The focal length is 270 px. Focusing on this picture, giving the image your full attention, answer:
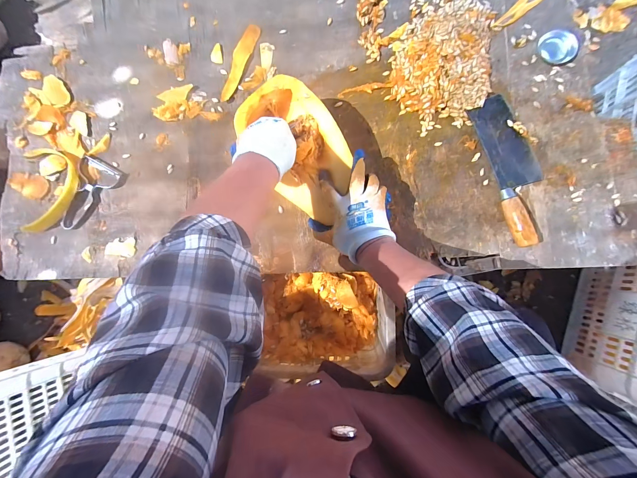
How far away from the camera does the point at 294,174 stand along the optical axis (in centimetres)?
47.0

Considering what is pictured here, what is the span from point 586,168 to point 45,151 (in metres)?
1.04

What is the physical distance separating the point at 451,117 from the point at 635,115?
14.95 inches

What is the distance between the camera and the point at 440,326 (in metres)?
0.28

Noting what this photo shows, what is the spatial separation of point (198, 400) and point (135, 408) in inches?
1.26

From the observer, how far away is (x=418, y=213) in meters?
0.50

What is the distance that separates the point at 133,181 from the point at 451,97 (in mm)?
635

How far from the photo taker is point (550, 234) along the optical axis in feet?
1.57

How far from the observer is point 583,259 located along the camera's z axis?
474 mm

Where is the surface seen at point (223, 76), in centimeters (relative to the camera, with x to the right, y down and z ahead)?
(-19.2, -32.8, 55.3)

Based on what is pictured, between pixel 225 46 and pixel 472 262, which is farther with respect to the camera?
pixel 225 46

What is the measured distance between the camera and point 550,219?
0.48 m

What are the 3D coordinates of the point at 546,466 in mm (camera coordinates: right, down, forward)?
(140, 140, 168)

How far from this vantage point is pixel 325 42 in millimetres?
536

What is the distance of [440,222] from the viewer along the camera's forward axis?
49.3 centimetres

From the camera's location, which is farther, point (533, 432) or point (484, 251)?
point (484, 251)

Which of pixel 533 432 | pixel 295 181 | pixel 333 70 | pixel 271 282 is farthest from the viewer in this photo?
pixel 271 282

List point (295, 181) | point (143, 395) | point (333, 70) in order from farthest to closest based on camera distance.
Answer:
point (333, 70)
point (295, 181)
point (143, 395)

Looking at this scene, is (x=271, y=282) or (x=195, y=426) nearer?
(x=195, y=426)

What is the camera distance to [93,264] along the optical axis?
535 mm

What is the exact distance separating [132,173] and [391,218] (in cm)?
52.6

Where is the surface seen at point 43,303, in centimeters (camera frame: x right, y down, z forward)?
(-87.4, 20.4, 86.9)

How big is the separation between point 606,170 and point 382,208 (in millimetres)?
415
